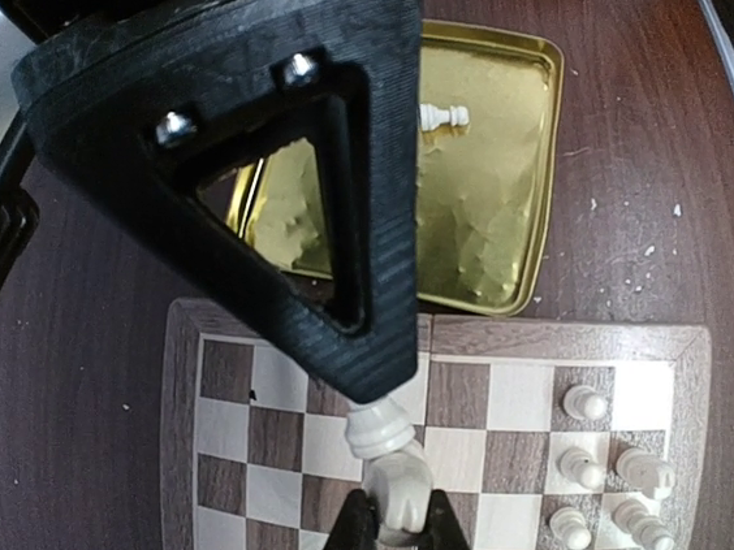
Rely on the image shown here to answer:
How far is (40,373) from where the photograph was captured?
0.934 ft

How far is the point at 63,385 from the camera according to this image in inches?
10.89

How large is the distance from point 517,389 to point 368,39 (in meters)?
0.166

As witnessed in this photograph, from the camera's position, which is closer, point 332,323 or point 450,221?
point 332,323

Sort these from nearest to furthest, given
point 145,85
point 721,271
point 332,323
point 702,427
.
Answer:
point 145,85, point 332,323, point 702,427, point 721,271

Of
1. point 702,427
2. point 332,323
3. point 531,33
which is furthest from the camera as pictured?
point 531,33

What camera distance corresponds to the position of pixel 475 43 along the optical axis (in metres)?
0.246

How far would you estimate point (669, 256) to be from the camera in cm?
20.1

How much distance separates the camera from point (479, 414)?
187 mm

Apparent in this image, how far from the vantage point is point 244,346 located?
214 millimetres

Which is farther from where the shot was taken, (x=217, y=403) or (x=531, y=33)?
(x=531, y=33)

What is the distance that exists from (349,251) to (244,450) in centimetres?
16.4

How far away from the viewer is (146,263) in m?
0.274

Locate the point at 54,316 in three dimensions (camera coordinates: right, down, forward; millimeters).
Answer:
(-251, 32, 290)

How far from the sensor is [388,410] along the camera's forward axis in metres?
0.102

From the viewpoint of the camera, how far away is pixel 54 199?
314 millimetres

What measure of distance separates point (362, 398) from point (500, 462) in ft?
0.419

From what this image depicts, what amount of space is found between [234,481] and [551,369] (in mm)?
166

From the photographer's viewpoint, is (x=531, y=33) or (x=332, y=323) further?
(x=531, y=33)

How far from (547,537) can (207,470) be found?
0.572 feet

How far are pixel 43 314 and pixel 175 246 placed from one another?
0.333 m

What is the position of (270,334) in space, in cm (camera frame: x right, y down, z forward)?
(-1.7, 1.0, 7.5)

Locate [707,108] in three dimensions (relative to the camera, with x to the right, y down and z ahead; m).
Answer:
(0.217, -0.109, 0.209)
